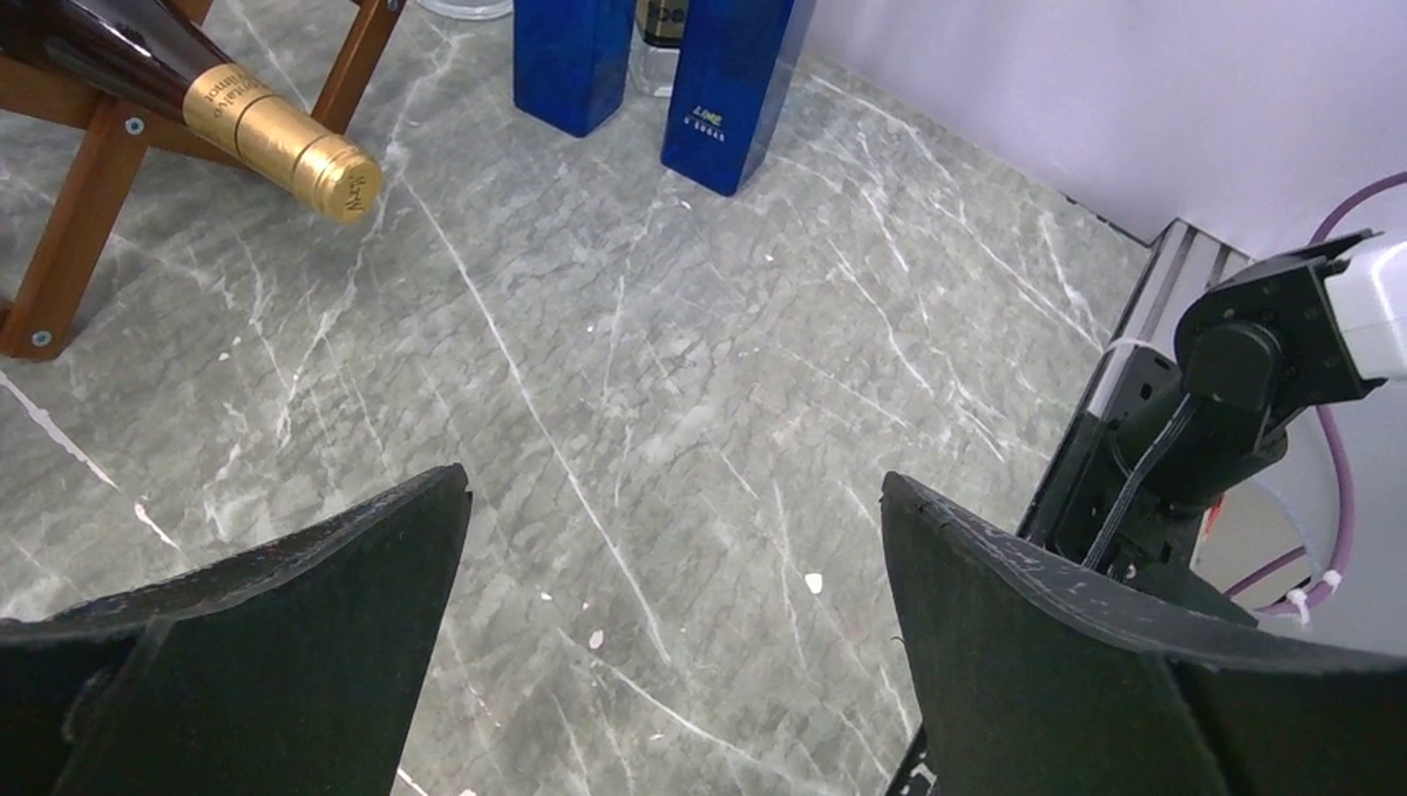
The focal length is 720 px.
<question>What's the camera's distance to the gold cap near (241,116)? Use a full sentence.</question>
<answer>The distance between the camera and the gold cap near (241,116) comes out to 24.8 centimetres.</answer>
<question>How wide is the gold cap near (241,116), so I know how far to open the claw? Use a full sentence.</question>
<answer>The estimated width of the gold cap near (241,116) is 2.6 centimetres.</answer>
<question>Please give distance of the blue bottle near (745,33) from the gold cap near (241,116). Use a full sentence.</question>
<answer>Going straight from the blue bottle near (745,33) to the gold cap near (241,116) covers 27.6 centimetres.</answer>
